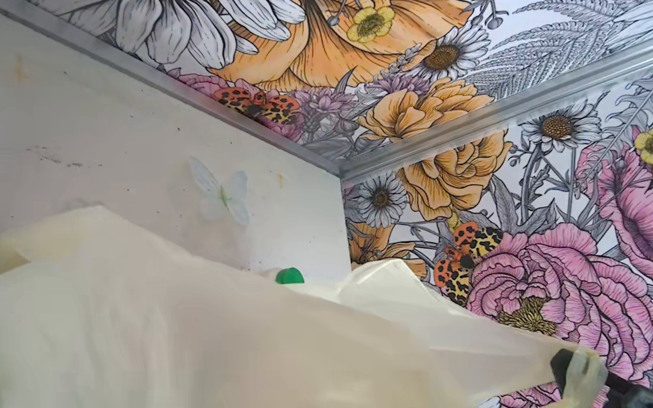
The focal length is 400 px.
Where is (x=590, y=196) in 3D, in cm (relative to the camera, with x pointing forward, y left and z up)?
(66.5, -45.3, 1.0)

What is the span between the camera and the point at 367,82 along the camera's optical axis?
2.129ft

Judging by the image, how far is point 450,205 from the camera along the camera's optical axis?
804 millimetres

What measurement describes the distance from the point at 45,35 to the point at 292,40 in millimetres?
273

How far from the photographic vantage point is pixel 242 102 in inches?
25.98

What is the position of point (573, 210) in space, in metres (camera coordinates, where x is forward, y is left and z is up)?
(0.677, -0.431, -0.012)

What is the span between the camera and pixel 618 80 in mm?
674

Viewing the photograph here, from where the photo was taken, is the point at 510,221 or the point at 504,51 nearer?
the point at 504,51

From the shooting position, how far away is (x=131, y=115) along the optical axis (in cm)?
49.1

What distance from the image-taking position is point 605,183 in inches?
25.89

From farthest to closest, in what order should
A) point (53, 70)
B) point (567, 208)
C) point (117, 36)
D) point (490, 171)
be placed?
1. point (490, 171)
2. point (567, 208)
3. point (117, 36)
4. point (53, 70)

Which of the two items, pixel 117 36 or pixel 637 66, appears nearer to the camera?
pixel 117 36

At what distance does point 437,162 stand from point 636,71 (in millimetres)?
355

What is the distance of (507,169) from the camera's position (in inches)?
29.63

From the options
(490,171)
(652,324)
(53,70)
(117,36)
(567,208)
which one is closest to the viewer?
(53,70)

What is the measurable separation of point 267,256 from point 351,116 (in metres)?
0.29

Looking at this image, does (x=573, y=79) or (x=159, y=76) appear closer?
(x=159, y=76)

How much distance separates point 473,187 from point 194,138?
20.66 inches

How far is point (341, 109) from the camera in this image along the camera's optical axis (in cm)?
71.3

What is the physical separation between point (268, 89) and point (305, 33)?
0.12m

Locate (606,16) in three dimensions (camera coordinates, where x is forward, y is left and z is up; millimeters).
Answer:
(577, -403, 249)

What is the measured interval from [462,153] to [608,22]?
0.30m

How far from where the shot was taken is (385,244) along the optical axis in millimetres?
872
